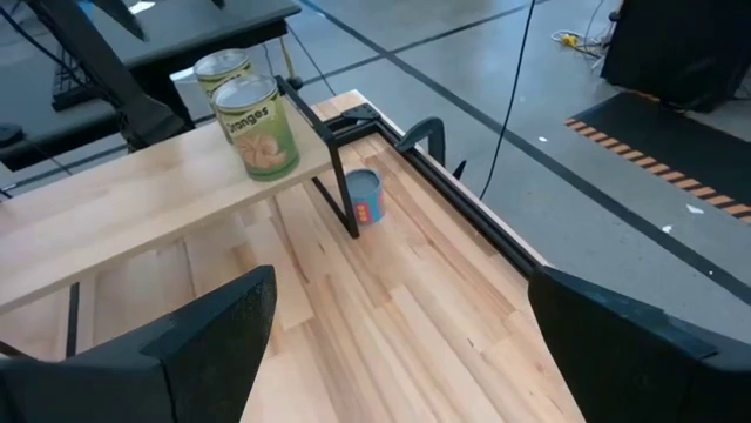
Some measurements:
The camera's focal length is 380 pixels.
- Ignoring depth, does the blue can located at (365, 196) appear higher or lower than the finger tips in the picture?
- higher
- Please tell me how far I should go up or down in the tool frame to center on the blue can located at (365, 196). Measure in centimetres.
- 11.1 cm down
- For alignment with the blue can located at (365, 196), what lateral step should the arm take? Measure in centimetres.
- 2.1 cm to the left
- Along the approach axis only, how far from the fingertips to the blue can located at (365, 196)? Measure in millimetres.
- 420 mm
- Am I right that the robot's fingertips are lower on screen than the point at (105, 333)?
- no
